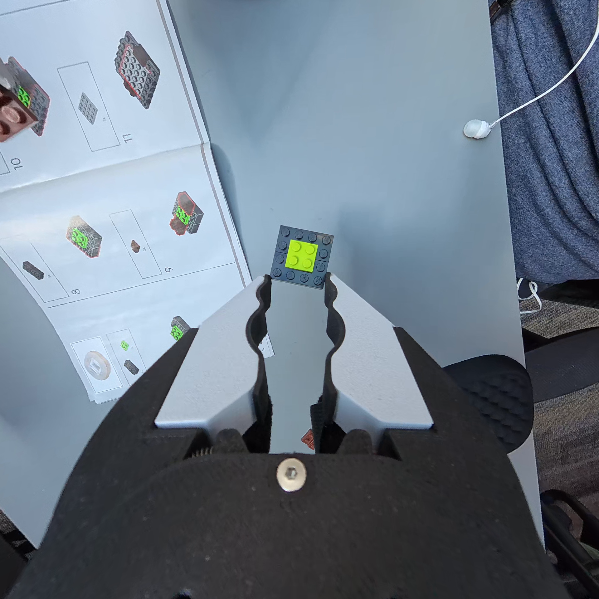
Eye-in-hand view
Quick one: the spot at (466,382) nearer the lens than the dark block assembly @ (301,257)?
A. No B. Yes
A
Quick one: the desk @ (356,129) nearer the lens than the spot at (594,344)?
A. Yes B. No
A
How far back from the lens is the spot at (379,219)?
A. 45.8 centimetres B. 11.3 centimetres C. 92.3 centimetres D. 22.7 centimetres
D
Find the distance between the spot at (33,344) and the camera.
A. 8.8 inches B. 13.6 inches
A
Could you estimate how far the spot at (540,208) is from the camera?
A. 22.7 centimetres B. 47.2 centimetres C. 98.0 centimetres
A
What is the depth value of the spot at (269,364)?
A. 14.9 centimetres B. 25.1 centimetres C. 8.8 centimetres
B
